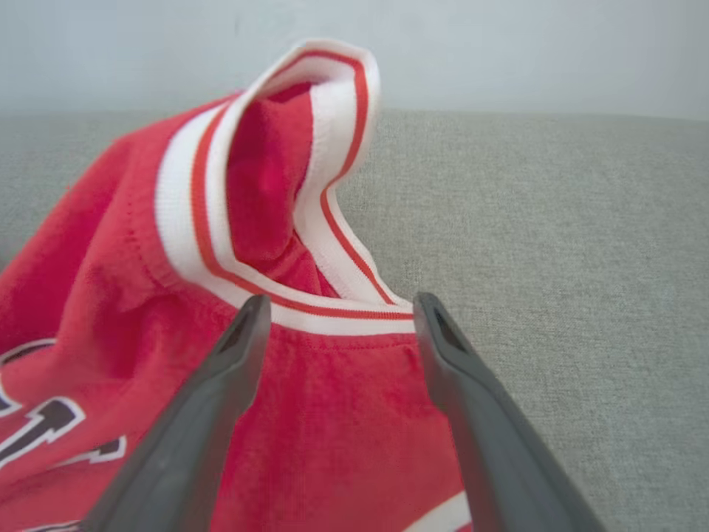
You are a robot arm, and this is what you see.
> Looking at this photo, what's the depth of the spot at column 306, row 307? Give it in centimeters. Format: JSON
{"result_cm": 14.2}
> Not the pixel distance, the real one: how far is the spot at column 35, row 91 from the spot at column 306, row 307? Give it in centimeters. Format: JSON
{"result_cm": 53.4}
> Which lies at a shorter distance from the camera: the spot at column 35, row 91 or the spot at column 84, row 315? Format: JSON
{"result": "spot at column 84, row 315"}
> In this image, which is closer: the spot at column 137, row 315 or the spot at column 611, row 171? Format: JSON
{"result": "spot at column 137, row 315"}
